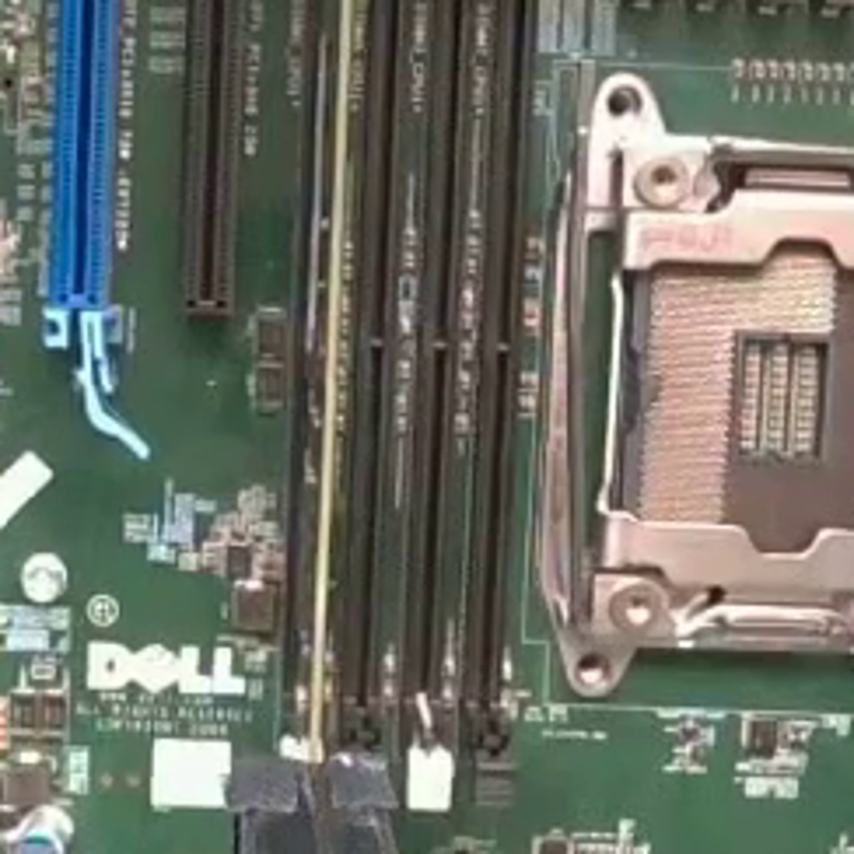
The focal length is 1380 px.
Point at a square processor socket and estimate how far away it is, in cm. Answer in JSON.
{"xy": [785, 484], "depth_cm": 22.7}
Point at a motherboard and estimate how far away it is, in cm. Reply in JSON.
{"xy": [523, 355], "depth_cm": 22.8}
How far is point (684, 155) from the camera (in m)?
0.221
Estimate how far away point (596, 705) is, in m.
0.233
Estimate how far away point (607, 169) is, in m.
0.226
